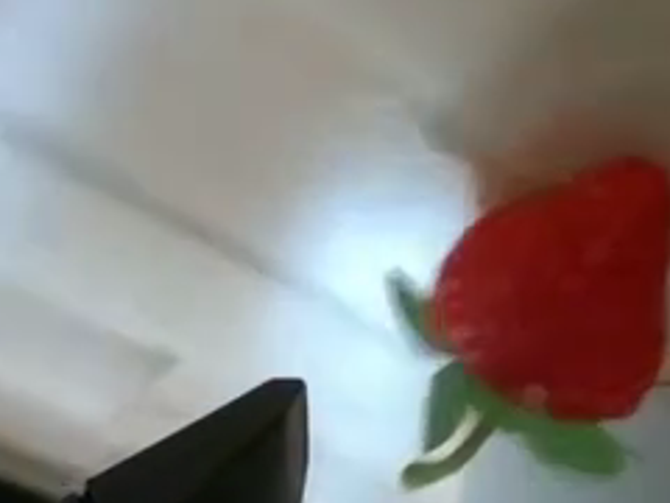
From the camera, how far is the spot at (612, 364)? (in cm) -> 10.9
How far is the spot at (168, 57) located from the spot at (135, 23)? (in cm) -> 0.6
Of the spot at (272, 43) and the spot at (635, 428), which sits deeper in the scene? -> spot at (635, 428)
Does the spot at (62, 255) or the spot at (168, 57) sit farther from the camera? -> spot at (62, 255)
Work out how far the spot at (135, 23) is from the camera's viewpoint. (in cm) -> 11.4
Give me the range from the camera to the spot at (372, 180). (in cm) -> 12.6
